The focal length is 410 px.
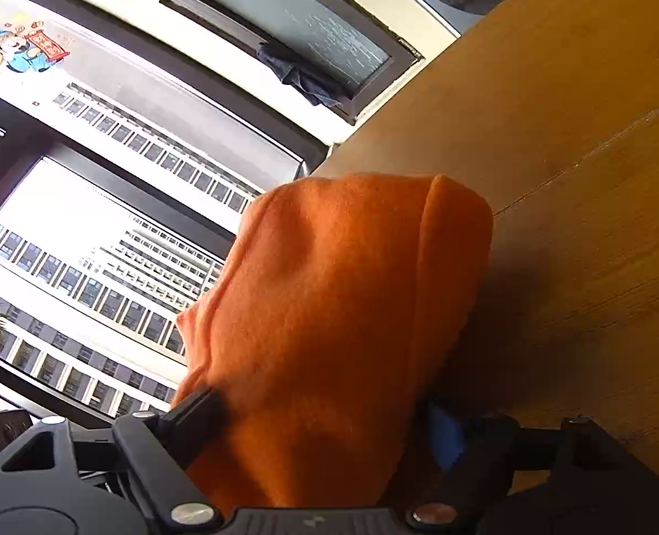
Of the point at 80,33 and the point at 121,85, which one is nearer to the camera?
the point at 80,33

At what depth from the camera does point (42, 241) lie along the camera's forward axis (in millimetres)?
994

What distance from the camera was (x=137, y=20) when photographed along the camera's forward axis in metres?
1.385

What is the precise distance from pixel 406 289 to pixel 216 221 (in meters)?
1.368

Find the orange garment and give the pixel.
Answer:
(331, 299)

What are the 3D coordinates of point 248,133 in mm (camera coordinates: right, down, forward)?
(-353, -599, 1738)

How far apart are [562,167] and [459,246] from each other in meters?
0.095

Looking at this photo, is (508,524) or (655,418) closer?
(508,524)

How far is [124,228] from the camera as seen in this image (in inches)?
46.84

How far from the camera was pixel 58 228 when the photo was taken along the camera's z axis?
104.4 cm

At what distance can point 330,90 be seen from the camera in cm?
155.1

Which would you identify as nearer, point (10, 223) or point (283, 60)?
point (10, 223)

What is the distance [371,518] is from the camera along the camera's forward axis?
5.6 cm

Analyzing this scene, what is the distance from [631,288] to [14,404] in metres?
1.118

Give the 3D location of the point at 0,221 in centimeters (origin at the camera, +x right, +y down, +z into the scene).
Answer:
(-94.7, -15.6, 91.0)

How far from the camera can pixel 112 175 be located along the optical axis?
1.122 meters

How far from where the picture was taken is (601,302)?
126mm

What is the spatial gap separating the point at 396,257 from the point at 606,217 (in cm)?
9.4
